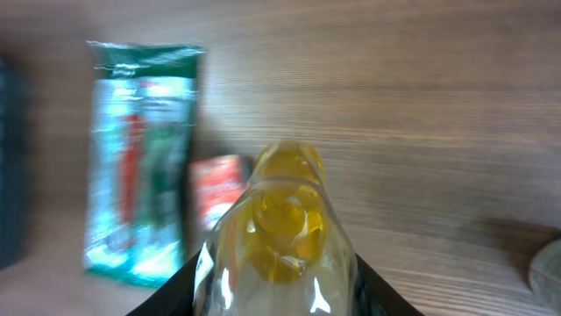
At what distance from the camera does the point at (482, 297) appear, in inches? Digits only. 9.8
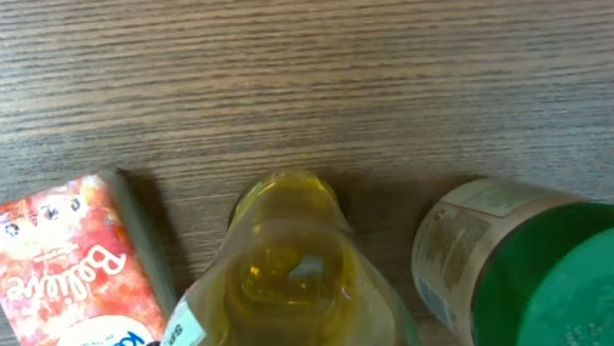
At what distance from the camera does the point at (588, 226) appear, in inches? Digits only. 4.8
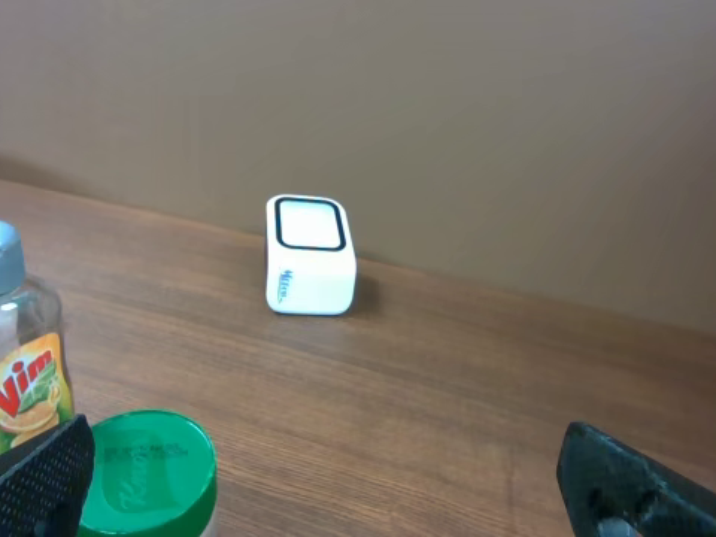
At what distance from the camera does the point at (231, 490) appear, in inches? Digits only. 11.5
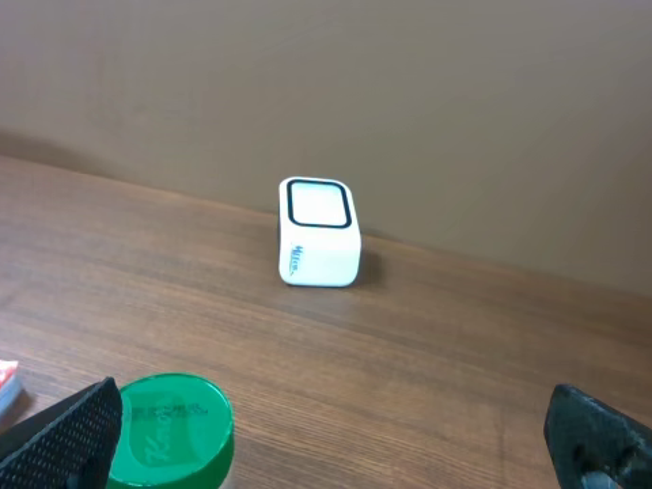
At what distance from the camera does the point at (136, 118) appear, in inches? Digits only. 26.0
